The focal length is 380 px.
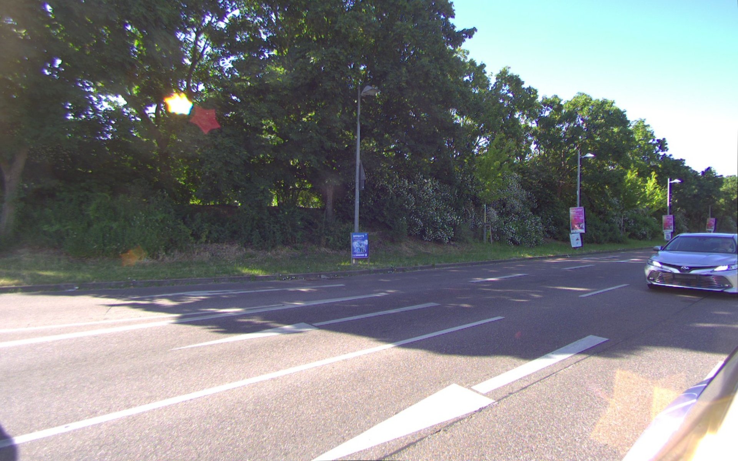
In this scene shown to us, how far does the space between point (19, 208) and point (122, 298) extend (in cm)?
630

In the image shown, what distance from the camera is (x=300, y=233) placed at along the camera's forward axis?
15524 mm

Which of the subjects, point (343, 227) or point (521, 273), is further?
point (343, 227)

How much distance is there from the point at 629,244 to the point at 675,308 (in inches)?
1057

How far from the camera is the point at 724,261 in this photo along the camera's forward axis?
28.0ft

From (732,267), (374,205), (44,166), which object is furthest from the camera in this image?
(374,205)

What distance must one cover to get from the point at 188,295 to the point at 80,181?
1030 cm

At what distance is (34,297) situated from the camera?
25.9 feet

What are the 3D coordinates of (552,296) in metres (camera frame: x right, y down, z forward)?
(4.14, 1.50, 8.40)

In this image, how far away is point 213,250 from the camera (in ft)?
43.9

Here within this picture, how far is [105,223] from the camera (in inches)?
469

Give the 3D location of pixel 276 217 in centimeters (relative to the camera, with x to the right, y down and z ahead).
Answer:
(-354, -33, 1536)

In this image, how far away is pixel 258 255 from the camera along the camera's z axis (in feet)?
44.9

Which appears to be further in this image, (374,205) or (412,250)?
(374,205)

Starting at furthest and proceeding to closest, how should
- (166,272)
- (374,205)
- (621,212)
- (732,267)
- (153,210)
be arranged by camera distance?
(621,212)
(374,205)
(153,210)
(166,272)
(732,267)

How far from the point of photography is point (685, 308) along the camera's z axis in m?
7.27

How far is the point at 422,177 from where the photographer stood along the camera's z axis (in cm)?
2243

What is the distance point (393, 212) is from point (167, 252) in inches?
426

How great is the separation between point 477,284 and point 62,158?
15.5 metres

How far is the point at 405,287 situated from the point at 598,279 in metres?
6.13

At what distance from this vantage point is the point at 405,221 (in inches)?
745

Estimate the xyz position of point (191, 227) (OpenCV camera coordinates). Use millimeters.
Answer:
(-6135, 48, 13556)

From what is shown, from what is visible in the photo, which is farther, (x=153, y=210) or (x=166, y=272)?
(x=153, y=210)
